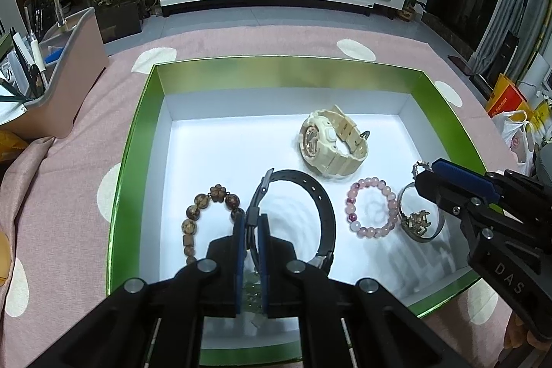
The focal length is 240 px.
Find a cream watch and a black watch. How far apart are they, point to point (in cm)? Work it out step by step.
Cream watch: pixel (318, 134), depth: about 18.1 cm
Black watch: pixel (322, 260), depth: about 11.1 cm
Offset across the image: about 7.5 cm
Depth offset = 18.1 - 11.1 = 7.0 cm
Total distance = sqrt(offset across the image^2 + depth offset^2) = sqrt(7.5^2 + 7.0^2) = 10.3 cm
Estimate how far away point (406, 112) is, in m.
0.235
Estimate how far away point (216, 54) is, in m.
0.307
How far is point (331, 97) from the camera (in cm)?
22.3
